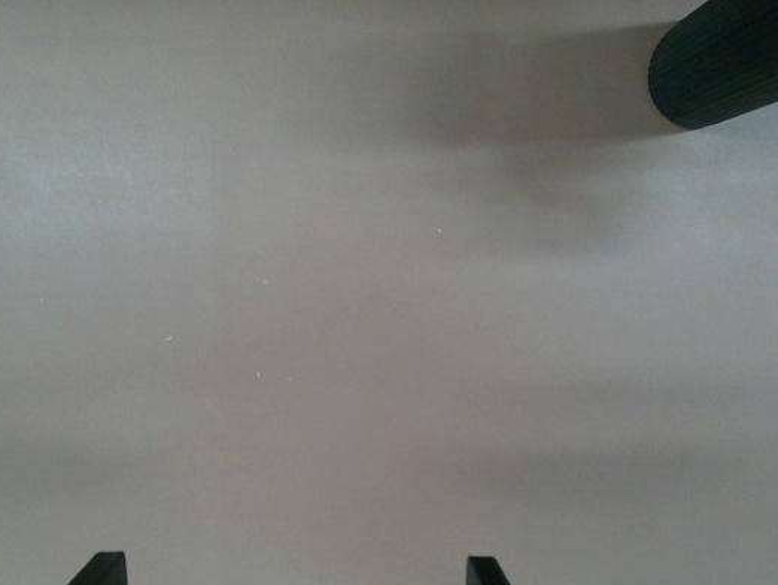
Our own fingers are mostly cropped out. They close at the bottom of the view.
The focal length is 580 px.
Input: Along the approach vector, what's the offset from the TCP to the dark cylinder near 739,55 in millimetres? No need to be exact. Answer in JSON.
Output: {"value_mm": 250}
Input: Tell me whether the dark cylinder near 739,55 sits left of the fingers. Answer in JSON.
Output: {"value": false}
